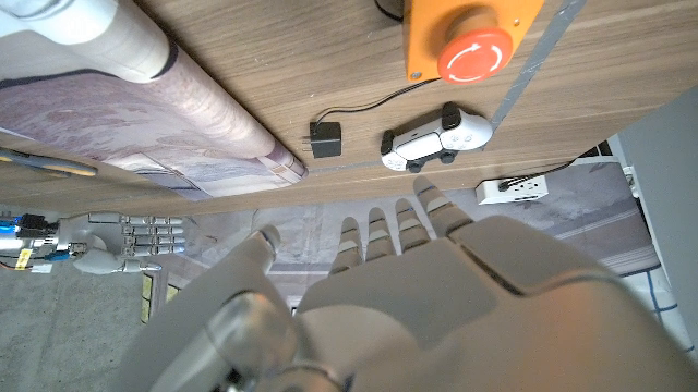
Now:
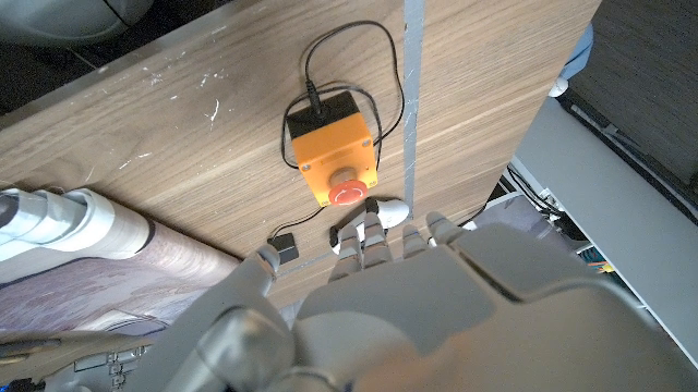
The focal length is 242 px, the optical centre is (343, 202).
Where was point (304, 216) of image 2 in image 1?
[362, 104]
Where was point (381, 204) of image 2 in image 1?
[464, 115]
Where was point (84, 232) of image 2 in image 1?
[73, 12]
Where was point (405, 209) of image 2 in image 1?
[487, 133]
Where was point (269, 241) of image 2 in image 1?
[312, 125]
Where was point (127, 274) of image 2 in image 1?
[148, 113]
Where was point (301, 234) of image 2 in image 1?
[350, 129]
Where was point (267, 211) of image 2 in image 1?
[320, 81]
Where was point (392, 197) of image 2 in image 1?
[477, 112]
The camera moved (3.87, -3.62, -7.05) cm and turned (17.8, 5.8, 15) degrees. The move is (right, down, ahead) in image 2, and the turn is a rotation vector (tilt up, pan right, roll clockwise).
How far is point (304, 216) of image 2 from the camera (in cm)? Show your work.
Same point in image 1: (362, 104)
Lens distortion: small, but non-square pixels can throw off triangulation
Depth by eye ~ 40.7 cm
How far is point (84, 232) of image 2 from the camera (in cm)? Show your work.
Same point in image 1: (73, 12)
Lens distortion: small, but non-square pixels can throw off triangulation
Depth by eye ~ 21.7 cm
